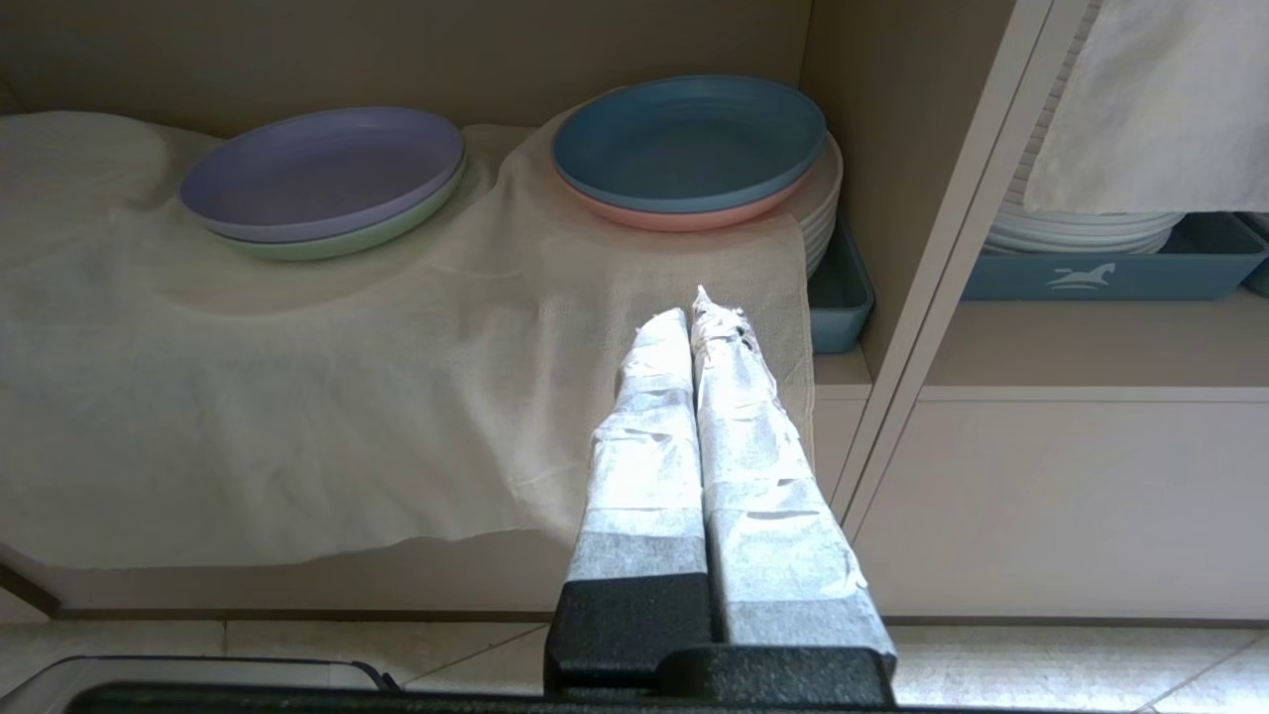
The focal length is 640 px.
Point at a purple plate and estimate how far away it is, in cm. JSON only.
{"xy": [323, 172], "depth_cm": 49.2}
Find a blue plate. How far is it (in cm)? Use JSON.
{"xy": [685, 145], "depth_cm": 48.2}
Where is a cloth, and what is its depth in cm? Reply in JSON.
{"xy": [271, 413], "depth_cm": 41.5}
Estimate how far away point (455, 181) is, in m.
0.435
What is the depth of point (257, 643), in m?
0.717
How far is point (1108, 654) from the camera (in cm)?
65.4
